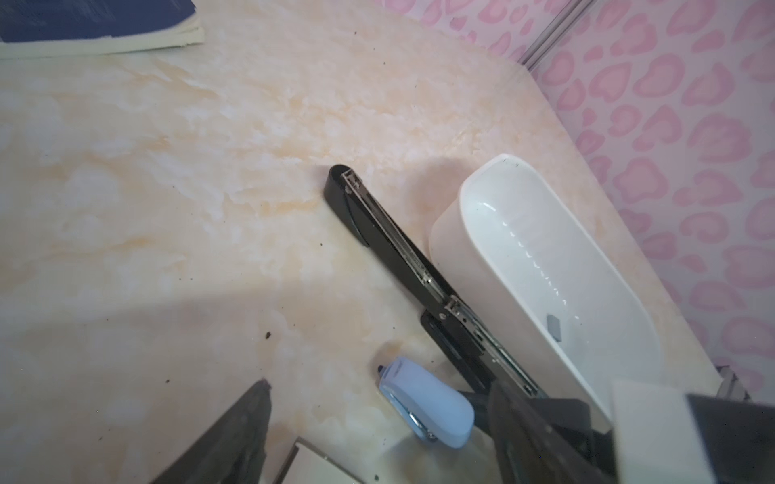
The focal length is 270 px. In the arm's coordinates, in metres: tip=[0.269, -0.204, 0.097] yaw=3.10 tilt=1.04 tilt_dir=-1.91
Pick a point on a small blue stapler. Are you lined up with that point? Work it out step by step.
Small blue stapler: pixel (428, 402)
Where the gripper would land if lowered straight down: (306, 400)
Gap right in the picture ≈ 0.066 m
Gap up in the picture ≈ -0.001 m
Picture right, in the arm's axes = (cos(yaw), sin(yaw)) = (cos(3.10), sin(3.10)) = (-0.999, 0.042)
Picture up, in the arm's axes = (-sin(yaw), cos(yaw)) = (-0.042, -0.999)
Move = gap right × picture right + gap up × picture up = 0.066 × (-0.999, 0.042) + (-0.001) × (-0.042, -0.999) = (-0.066, 0.004) m
Target = tip + move = (0.269, -0.204) + (-0.066, 0.004) = (0.203, -0.200) m
Distance to move = √((-0.066)² + 0.004²) = 0.066 m
Lined up (within 0.02 m)? 0.066 ≥ 0.02, so no
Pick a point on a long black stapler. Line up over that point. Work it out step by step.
Long black stapler: pixel (394, 243)
Where the gripper would land if lowered straight down: (306, 400)
Gap right in the picture ≈ 0.051 m
Gap up in the picture ≈ 0.103 m
Picture right, in the arm's axes = (cos(yaw), sin(yaw)) = (cos(3.10), sin(3.10)) = (-0.999, 0.042)
Picture up, in the arm's axes = (-sin(yaw), cos(yaw)) = (-0.042, -0.999)
Move = gap right × picture right + gap up × picture up = 0.051 × (-0.999, 0.042) + 0.103 × (-0.042, -0.999) = (-0.055, -0.101) m
Target = tip + move = (0.269, -0.204) + (-0.055, -0.101) = (0.214, -0.305) m
Distance to move = √((-0.055)² + (-0.101)²) = 0.115 m
Lined up before moving (within 0.02 m)? 0.115 ≥ 0.02, so no
